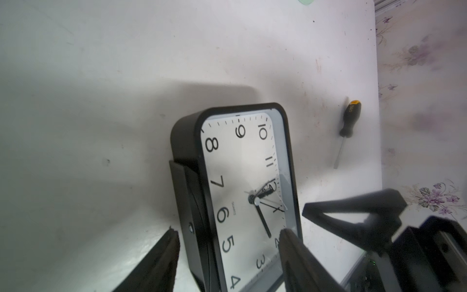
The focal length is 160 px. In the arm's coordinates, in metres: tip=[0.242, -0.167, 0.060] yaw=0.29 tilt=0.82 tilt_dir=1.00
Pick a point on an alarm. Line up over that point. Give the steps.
Alarm: at (232, 164)
Spot straight below the gripper: (215, 226)
Error right in the picture ≈ 0.022 m
Error up in the picture ≈ 0.036 m
Picture right, in the arm's axes = (cos(yaw), sin(yaw)) = (cos(0.29), sin(0.29)) = (0.958, 0.286)
Picture up, in the arm's axes = (-sin(yaw), cos(yaw)) = (-0.286, 0.958)
Move = error right × picture right + error up × picture up = 0.022 × (0.958, 0.286) + 0.036 × (-0.286, 0.958) = (0.011, 0.041) m
New position = tip + move = (0.242, -0.167) + (0.011, 0.041) = (0.253, -0.126) m
Length of the move = √(0.011² + 0.041²) = 0.042 m
Lined up before the move (within 0.02 m)? 0.042 ≥ 0.02, so no
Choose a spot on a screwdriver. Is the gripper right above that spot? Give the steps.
Screwdriver: at (352, 111)
Spot straight below the gripper: (215, 226)
Error right in the picture ≈ 0.347 m
Error up in the picture ≈ 0.120 m
Picture right, in the arm's axes = (cos(yaw), sin(yaw)) = (cos(0.29), sin(0.29)) = (0.958, 0.286)
Picture up, in the arm's axes = (-sin(yaw), cos(yaw)) = (-0.286, 0.958)
Move = error right × picture right + error up × picture up = 0.347 × (0.958, 0.286) + 0.120 × (-0.286, 0.958) = (0.298, 0.214) m
New position = tip + move = (0.242, -0.167) + (0.298, 0.214) = (0.540, 0.047) m
Length of the move = √(0.298² + 0.214²) = 0.367 m
Lined up (within 0.02 m)? 0.367 ≥ 0.02, so no
